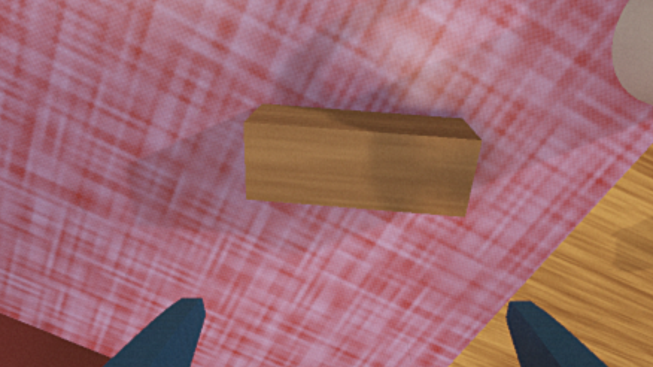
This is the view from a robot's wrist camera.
Q1. how far do I still have to push forward to be even with the block
(Unit: cm) Use a full sentence.
A1. In the gripper's forward direction, the gap from the tips to the block measures 7.7 centimeters.

Q2. In the camera on the hand, the block is how much up or down from the gripper center line? (Unit: cm) Use a full sentence.
A2. The TCP, moving up or down in the tool frame to center on the block, needs to go 1.3 centimeters up.

